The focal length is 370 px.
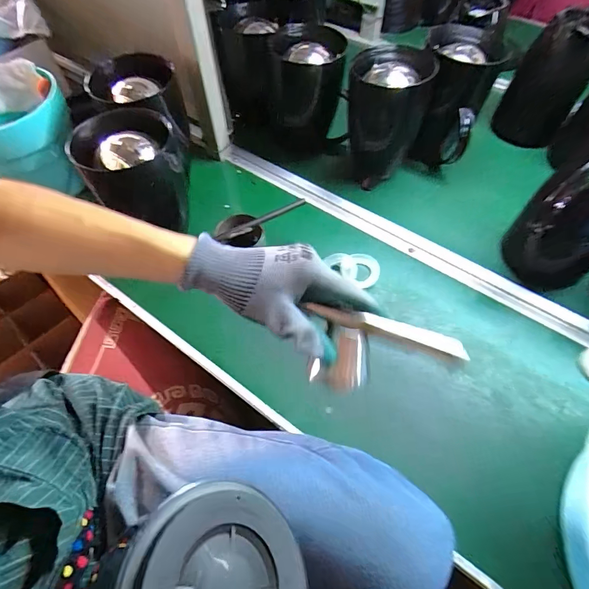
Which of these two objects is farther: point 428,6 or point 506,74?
point 428,6

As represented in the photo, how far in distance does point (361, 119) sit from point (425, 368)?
46.7 centimetres

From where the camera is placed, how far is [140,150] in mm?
496

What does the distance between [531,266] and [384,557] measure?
0.481 meters

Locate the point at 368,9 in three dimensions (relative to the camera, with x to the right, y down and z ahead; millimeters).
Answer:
(183, -708, 923)

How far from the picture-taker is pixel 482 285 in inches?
22.72

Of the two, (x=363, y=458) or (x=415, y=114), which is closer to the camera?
(x=363, y=458)

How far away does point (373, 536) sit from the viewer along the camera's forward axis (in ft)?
0.968

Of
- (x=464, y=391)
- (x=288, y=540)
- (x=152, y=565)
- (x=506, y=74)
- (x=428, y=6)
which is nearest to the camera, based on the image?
(x=152, y=565)

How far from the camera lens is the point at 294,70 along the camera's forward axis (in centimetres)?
63.7

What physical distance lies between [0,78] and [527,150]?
3.199 ft

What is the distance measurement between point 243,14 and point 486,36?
443mm

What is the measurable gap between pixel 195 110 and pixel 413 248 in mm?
515

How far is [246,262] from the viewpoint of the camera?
0.327 metres

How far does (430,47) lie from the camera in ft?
1.935

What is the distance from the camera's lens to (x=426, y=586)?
28.8cm

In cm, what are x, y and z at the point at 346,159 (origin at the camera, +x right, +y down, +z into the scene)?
(9.6, -25.1, 69.0)

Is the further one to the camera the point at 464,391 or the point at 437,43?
the point at 437,43

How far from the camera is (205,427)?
40.1 cm

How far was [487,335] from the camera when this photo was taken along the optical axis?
526 mm

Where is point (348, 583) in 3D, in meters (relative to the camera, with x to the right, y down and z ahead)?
(0.042, 0.224, 0.287)

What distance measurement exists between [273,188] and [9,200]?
45.6cm

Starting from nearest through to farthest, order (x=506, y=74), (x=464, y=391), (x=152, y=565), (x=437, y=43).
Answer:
1. (x=152, y=565)
2. (x=464, y=391)
3. (x=437, y=43)
4. (x=506, y=74)
